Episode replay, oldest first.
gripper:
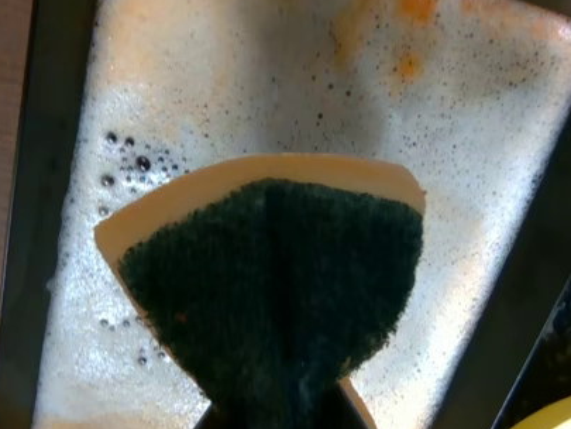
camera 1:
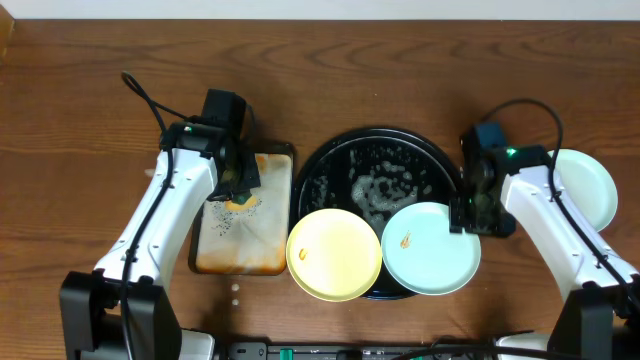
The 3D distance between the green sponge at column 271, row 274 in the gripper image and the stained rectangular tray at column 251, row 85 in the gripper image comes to 11.3 cm.
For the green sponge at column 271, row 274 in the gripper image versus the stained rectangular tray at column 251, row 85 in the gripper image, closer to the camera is the green sponge.
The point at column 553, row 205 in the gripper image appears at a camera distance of 17.2 cm.
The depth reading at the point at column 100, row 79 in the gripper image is 16.7 cm.
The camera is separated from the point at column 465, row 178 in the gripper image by 18.1 cm.
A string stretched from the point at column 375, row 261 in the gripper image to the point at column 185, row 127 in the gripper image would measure 11.8 cm.
